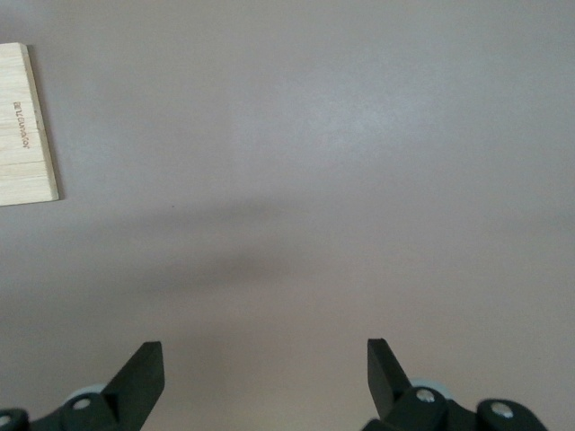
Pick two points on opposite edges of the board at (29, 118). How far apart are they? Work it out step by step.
Real span ≈ 21.9 cm
Edge pixels: (29, 57), (29, 202)
Span in the image = 202 - 57 = 145 px
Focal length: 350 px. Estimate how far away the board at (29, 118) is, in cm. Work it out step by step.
Distance from the camera = focal length * real span / span in the image = 350 * 21.9 / 145 = 52.9 cm
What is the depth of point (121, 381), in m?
0.117
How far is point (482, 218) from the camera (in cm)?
56.2
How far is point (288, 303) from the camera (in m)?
0.594
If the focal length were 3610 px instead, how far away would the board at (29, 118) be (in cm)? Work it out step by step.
Distance from the camera = focal length * real span / span in the image = 3610 * 21.9 / 145 = 545.2 cm
